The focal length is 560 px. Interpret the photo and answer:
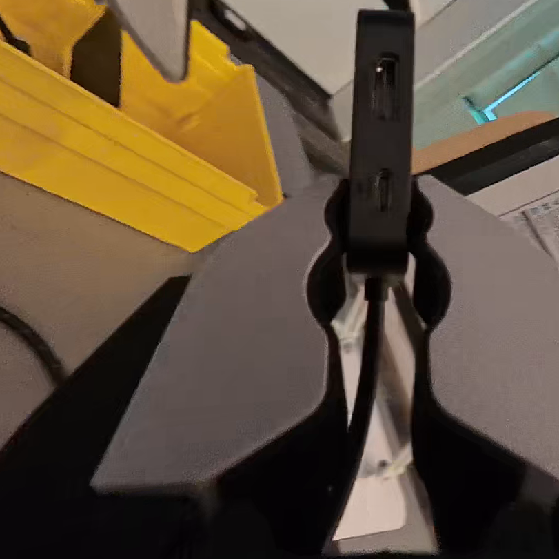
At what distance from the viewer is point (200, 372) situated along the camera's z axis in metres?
0.084

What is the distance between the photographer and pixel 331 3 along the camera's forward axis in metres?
3.200

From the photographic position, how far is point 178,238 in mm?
513

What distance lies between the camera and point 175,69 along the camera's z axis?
14.9cm

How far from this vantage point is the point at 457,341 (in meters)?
0.080

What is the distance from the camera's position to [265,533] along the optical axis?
0.064 meters

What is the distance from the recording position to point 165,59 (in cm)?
14.8
